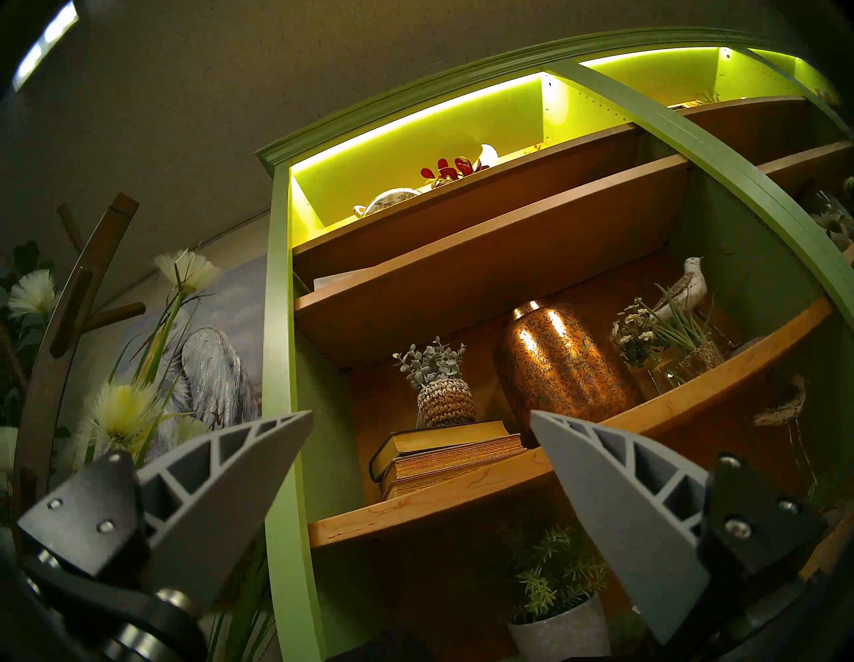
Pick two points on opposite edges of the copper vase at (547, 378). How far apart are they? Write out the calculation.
Physical span ~ 17.7 cm
Endpoints: (511, 408), (594, 341)
Span in pixels = sqrt((594 - 511)**2 + (408 - 341)**2) = 107 px
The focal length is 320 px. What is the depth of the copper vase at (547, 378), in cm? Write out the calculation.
Depth = focal length * physical span / span in pixels = 320 * 17.7 / 107 = 52.9 cm
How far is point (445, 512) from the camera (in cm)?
36.0
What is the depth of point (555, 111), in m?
0.978
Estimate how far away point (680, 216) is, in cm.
66.1
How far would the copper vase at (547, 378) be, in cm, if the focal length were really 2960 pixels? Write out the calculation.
Depth = focal length * physical span / span in pixels = 2960 * 17.7 / 107 = 489.6 cm
